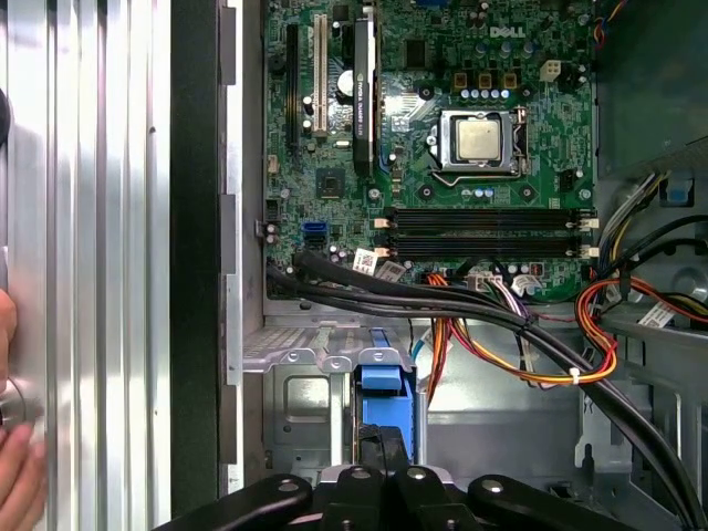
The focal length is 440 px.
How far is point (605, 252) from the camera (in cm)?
31.9
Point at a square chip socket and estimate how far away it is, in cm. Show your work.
Position in the image: (480, 144)
Edge pixels: (430, 148), (526, 145)
Span in the image = √((526 − 430)² + (148 − 145)²) = 96 px
Physical span ≈ 7.2 cm
Distance from the camera = focal length × physical span / span in the image = 440 × 7.2 / 96 = 33.0 cm
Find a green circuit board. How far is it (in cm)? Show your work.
Position in the image: (436, 49)
Edge pixels: (266, 134), (592, 134)
Span in the image = 592 − 266 = 326 px
Physical span ≈ 24.7 cm
Distance from the camera = focal length × physical span / span in the image = 440 × 24.7 / 326 = 33.3 cm
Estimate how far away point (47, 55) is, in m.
0.35
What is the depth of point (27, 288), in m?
0.35
